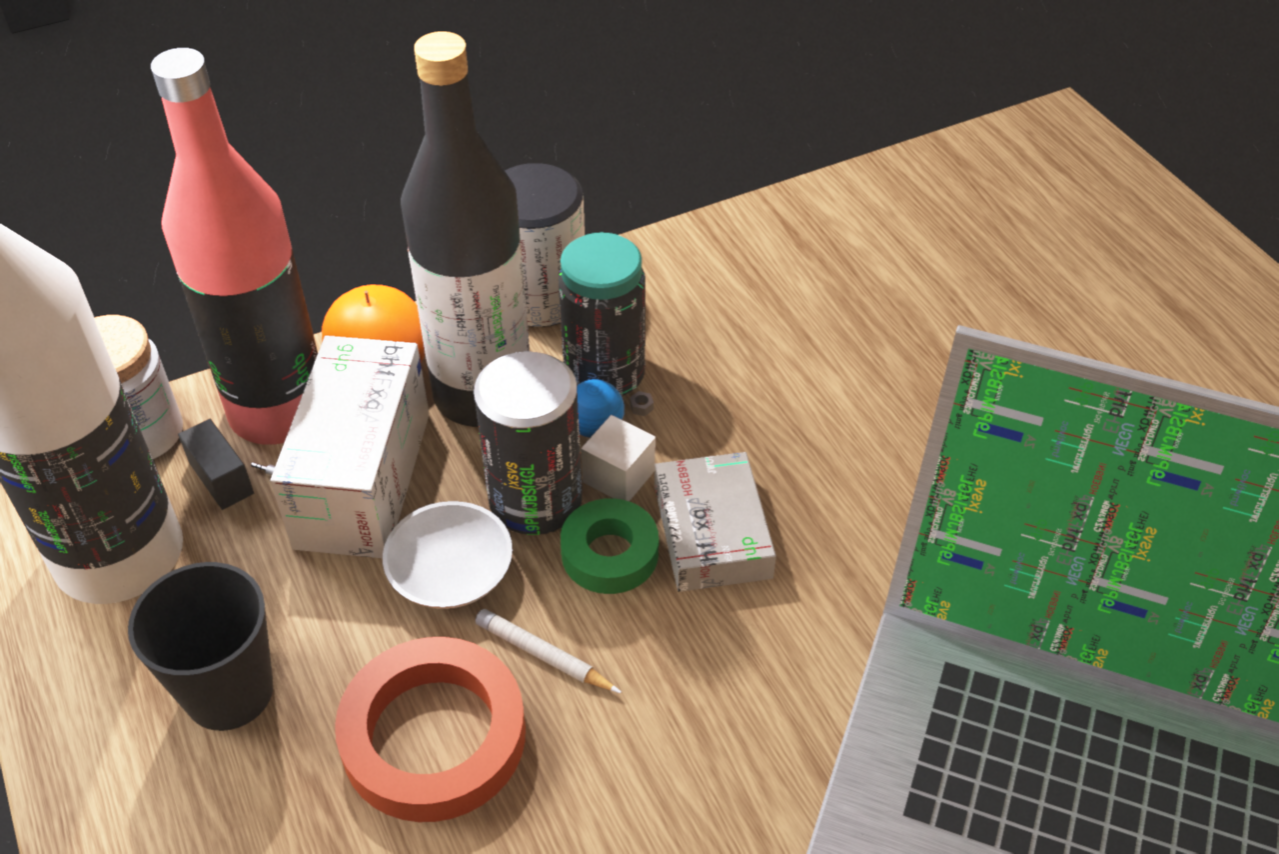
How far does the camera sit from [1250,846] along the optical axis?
0.799 m

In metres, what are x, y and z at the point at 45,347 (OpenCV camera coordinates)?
(-0.326, -0.044, 0.760)

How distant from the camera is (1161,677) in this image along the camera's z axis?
0.855 m

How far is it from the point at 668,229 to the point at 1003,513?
449 mm

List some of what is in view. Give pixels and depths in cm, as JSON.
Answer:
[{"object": "box", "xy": [352, 447], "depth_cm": 91.3}, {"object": "bowl", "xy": [447, 554], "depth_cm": 94.5}]

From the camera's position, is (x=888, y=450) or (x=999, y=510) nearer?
(x=999, y=510)

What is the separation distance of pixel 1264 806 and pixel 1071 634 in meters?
0.144

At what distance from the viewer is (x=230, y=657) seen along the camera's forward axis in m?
0.797

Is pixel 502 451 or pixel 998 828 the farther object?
pixel 502 451

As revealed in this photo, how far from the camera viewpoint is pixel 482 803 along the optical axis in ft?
2.715

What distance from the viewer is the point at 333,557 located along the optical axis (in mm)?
948

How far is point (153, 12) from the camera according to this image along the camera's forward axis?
2.757 m

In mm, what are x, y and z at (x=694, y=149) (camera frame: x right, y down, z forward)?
(99, -494, 2471)

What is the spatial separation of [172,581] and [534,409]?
242mm

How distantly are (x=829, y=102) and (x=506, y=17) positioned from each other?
0.677 meters

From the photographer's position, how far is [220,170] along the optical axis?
856mm

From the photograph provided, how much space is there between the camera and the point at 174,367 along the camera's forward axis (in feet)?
6.950

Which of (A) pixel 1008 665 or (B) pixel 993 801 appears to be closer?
(B) pixel 993 801
